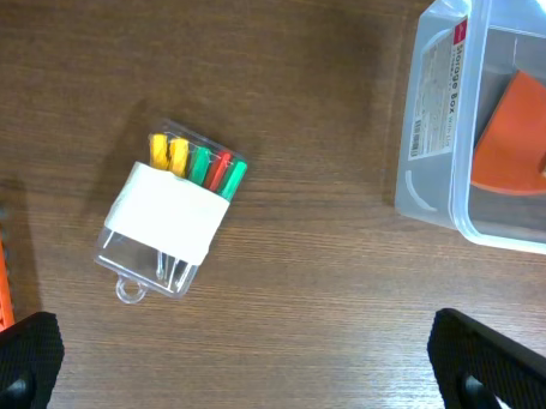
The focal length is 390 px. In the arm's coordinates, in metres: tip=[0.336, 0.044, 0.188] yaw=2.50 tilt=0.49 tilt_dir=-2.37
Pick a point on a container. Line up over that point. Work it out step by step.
Container: at (541, 25)
Going straight down, the gripper lands at: (225, 245)
Error right in the image ≈ 0.245 m
Error up in the image ≈ 0.172 m
Image right, in the arm's axes = (cos(yaw), sin(yaw)) = (cos(2.50), sin(2.50)) = (-0.801, 0.598)
Image up, in the arm's axes = (-sin(yaw), cos(yaw)) = (-0.598, -0.801)
Move = error right × image right + error up × image up = 0.245 × (-0.801, 0.598) + 0.172 × (-0.598, -0.801) = (-0.299, 0.009) m
New position = tip + move = (0.336, 0.044) + (-0.299, 0.009) = (0.037, 0.053) m
Distance to move = √((-0.299)² + 0.009²) = 0.299 m
Lined up to begin with (within 0.02 m)? 0.299 ≥ 0.02, so no
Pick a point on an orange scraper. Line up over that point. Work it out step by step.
Orange scraper: at (533, 161)
Going straight down, the gripper lands at: (225, 245)
Error right in the image ≈ 0.245 m
Error up in the image ≈ 0.067 m
Image right, in the arm's axes = (cos(yaw), sin(yaw)) = (cos(2.50), sin(2.50)) = (-0.801, 0.598)
Image up, in the arm's axes = (-sin(yaw), cos(yaw)) = (-0.598, -0.801)
Move = error right × image right + error up × image up = 0.245 × (-0.801, 0.598) + 0.067 × (-0.598, -0.801) = (-0.236, 0.093) m
New position = tip + move = (0.336, 0.044) + (-0.236, 0.093) = (0.100, 0.137) m
Distance to move = √((-0.236)² + 0.093²) = 0.254 m
Lined up to begin with (within 0.02 m)? 0.254 ≥ 0.02, so no
